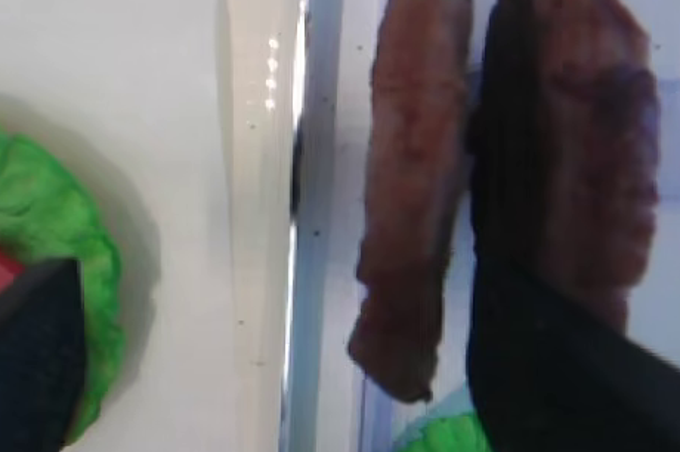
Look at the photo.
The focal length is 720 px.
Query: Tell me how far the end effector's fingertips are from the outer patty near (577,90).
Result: 5.9 centimetres
